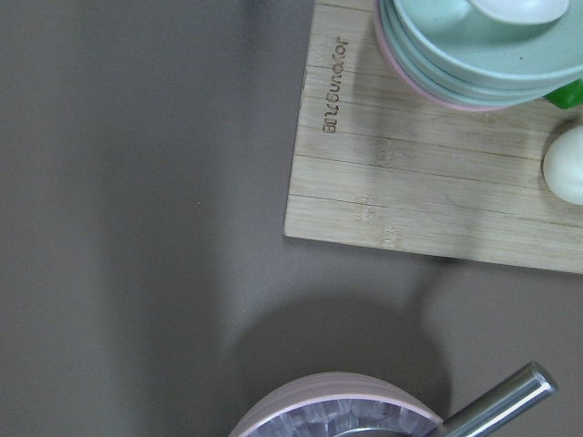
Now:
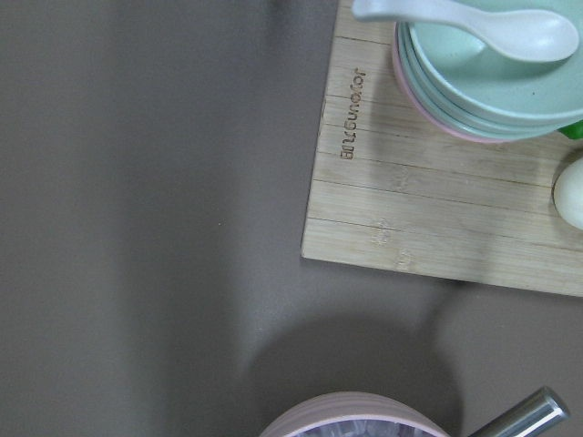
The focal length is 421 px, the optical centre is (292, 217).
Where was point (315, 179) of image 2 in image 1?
[297, 155]
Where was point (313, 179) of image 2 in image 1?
[295, 155]
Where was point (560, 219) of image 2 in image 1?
[550, 193]
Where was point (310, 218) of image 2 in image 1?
[292, 195]
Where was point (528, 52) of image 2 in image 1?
[516, 14]
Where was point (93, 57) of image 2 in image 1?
[61, 28]
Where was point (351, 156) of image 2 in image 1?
[333, 129]
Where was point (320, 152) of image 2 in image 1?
[301, 126]
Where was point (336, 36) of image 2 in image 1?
[317, 3]
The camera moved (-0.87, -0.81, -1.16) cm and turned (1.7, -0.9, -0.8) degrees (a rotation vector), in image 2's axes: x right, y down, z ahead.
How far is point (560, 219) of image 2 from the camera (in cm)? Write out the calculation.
Match in image 1: (550, 193)
Lens distortion: small
Without the rotation = (550, 193) rotated by (-1.7, 0.9, 0.8) degrees = (559, 209)
Parallax in y = 209 - 219 = -10 px
Pixels from centre = 209 - 217 = -8 px
Depth = (focal length · move down - pixels from centre · move ahead) / parallax = (421 · (-0.81) - (-8) · (-1.16)) / (-10) = (-341.01 - 9.28) / (-10) = -350.29 / (-10) = 35.0 cm
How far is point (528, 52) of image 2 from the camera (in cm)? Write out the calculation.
Match in image 1: (516, 14)
Lens distortion: small
Without the rotation = (516, 14) rotated by (-1.7, 0.9, 0.8) degrees = (524, 31)
Parallax in y = 31 - 52 = -21 px
Pixels from centre = 31 - 217 = -186 px
Depth = (focal length · move down - pixels from centre · move ahead) / parallax = (421 · (-0.81) - (-186) · (-1.16)) / (-21) = (-341.01 - 215.76) / (-21) = -556.77 / (-21) = 26.5 cm
